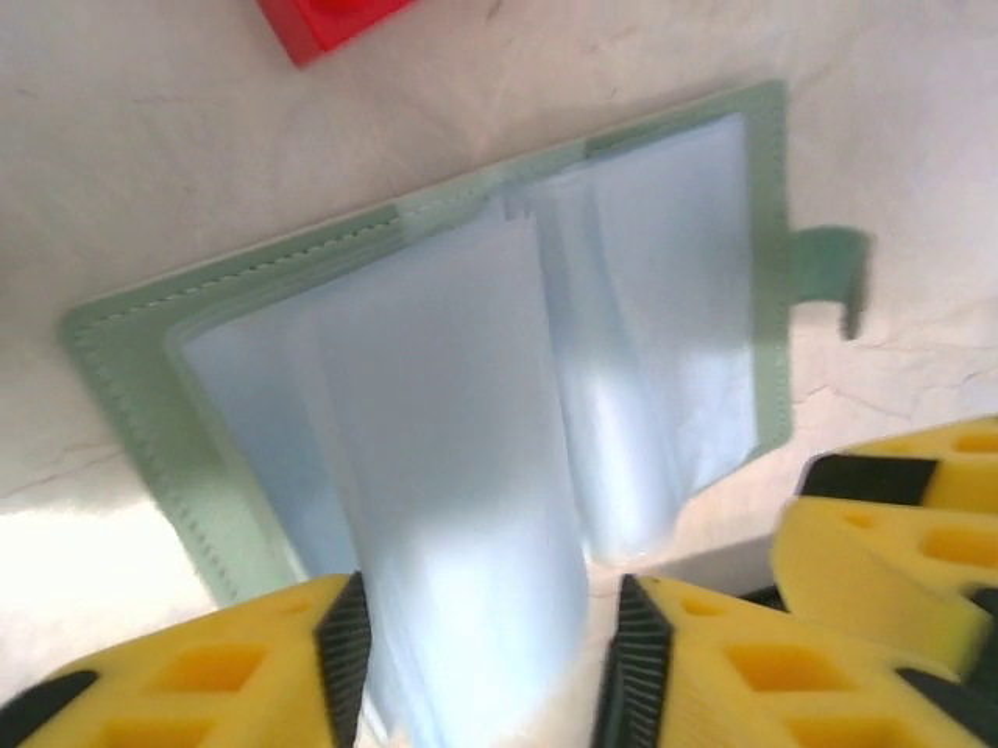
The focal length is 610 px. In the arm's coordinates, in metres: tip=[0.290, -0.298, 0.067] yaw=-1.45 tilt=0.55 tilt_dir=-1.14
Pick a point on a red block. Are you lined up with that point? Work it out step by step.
Red block: pixel (314, 27)
Spot straight below the gripper: (401, 506)
Gap right in the picture: about -0.013 m
Gap up in the picture: about 0.082 m
Picture right, in the arm's axes = (cos(yaw), sin(yaw)) = (cos(-1.45), sin(-1.45)) = (0.121, -0.993)
Picture up, in the arm's axes = (-sin(yaw), cos(yaw)) = (0.993, 0.121)
Move = gap right * picture right + gap up * picture up = -0.013 * (0.121, -0.993) + 0.082 * (0.993, 0.121) = (0.080, 0.023) m
Target = tip + move = (0.290, -0.298) + (0.080, 0.023) = (0.370, -0.275) m
Distance to move = sqrt(0.080^2 + 0.023^2) = 0.083 m
Lined up (within 0.02 m)? 0.083 >= 0.02, so no
